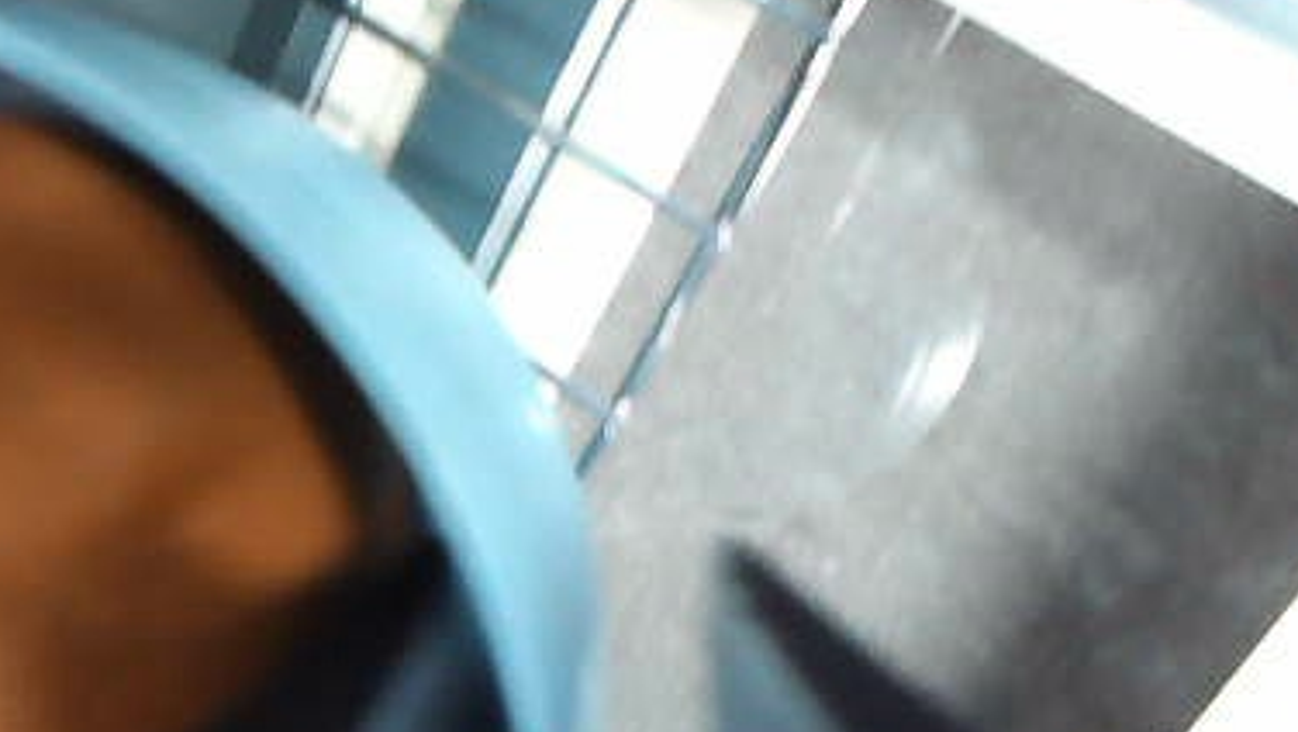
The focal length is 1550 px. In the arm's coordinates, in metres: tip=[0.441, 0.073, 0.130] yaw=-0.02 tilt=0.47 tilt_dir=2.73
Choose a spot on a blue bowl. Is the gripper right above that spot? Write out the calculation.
Blue bowl: at (505, 492)
Where the gripper would land: (595, 575)
Offset right in the picture ≈ 0.002 m
Offset up in the picture ≈ 0.013 m
Picture right, in the arm's axes = (cos(yaw), sin(yaw)) = (cos(-0.02), sin(-0.02)) = (1.000, -0.020)
Picture up, in the arm's axes = (-sin(yaw), cos(yaw)) = (0.020, 1.000)
Move = offset right × picture right + offset up × picture up = 0.002 × (1.000, -0.020) + 0.013 × (0.020, 1.000) = (0.002, 0.013) m
Target = tip + move = (0.441, 0.073) + (0.002, 0.013) = (0.443, 0.086) m
Distance to move = √(0.002² + 0.013²) = 0.013 m
Lined up (within 0.02 m)? 0.013 < 0.02, so yes
